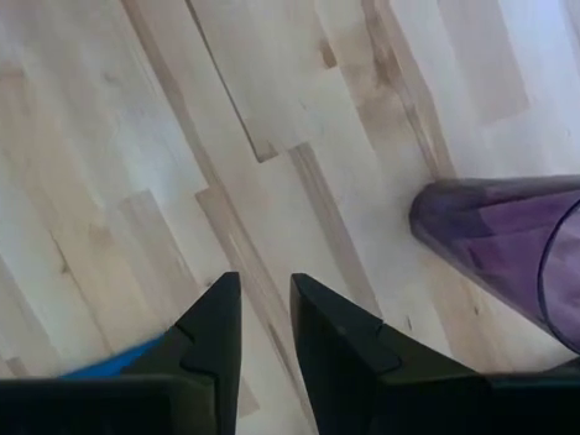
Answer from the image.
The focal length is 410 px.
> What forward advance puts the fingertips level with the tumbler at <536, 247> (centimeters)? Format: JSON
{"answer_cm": 8.8}
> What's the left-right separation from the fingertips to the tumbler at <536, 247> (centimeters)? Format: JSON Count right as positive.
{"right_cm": 14.0}
